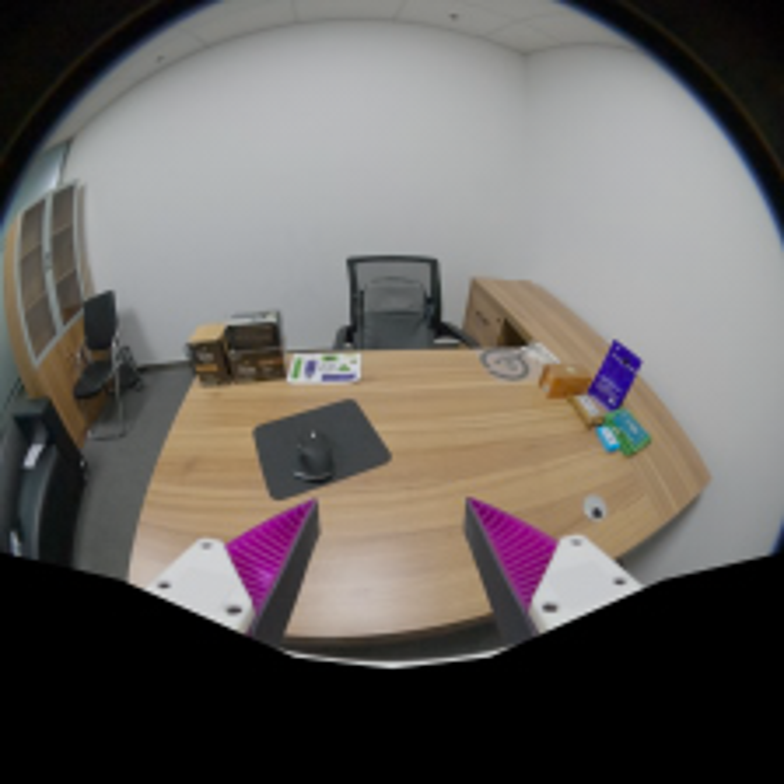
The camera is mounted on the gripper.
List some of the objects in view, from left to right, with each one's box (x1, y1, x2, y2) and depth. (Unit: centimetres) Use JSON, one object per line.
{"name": "dark brown box", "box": [186, 322, 231, 385], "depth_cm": 66.2}
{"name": "dark brown box", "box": [224, 312, 284, 350], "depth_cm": 68.6}
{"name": "dark brown box", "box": [228, 350, 287, 382], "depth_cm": 72.9}
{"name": "black mouse pad", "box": [252, 399, 392, 500], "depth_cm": 62.3}
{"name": "white green package", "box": [287, 354, 360, 385], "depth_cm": 82.8}
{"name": "black computer mouse", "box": [294, 430, 332, 483], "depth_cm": 54.7}
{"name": "black chair", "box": [332, 256, 480, 350], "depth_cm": 122.3}
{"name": "wooden cabinet", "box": [462, 280, 532, 346], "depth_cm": 144.2}
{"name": "orange cardboard box", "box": [539, 364, 592, 399], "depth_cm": 75.7}
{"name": "blue box", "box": [588, 340, 640, 410], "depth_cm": 72.3}
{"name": "blue box", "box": [595, 427, 620, 452], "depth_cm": 65.8}
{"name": "green packet", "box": [606, 410, 651, 455], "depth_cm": 67.3}

